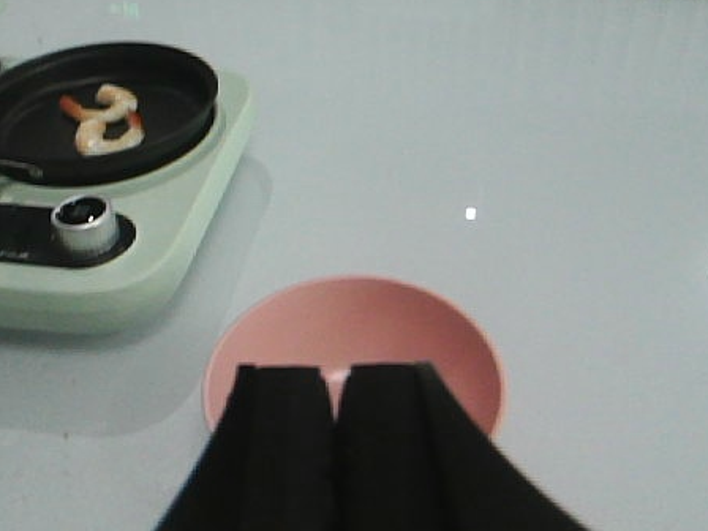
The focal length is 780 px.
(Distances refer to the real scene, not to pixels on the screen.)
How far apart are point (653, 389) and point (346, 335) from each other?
0.540 feet

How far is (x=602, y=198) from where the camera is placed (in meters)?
0.56

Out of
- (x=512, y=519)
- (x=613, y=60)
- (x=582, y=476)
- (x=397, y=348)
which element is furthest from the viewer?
(x=613, y=60)

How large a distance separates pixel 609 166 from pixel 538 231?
0.10 meters

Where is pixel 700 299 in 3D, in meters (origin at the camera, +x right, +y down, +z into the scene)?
(0.207, 0.020, 0.481)

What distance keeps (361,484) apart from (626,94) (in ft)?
2.16

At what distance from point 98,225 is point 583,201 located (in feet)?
1.10

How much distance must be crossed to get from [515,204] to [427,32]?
299mm

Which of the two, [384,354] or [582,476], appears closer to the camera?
[582,476]

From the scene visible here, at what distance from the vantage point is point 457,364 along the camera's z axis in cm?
38.0

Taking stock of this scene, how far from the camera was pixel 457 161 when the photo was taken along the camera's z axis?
0.60 meters

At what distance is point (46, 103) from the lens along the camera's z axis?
55.7 cm

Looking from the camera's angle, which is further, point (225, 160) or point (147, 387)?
point (225, 160)

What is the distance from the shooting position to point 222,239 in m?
0.53

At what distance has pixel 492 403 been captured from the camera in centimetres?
34.6

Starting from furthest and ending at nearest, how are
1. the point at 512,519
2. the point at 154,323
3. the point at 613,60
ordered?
the point at 613,60 > the point at 154,323 > the point at 512,519

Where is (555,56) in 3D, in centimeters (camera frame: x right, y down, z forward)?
(19.1, -19.9, 73.8)

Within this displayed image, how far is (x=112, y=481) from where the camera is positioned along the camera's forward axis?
1.257 ft

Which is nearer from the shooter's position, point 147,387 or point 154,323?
point 147,387

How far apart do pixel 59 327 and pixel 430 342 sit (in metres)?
0.20

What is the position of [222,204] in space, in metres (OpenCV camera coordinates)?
(-0.096, -0.044, 0.559)

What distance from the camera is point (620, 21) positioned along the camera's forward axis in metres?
0.80

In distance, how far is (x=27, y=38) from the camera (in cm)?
77.6
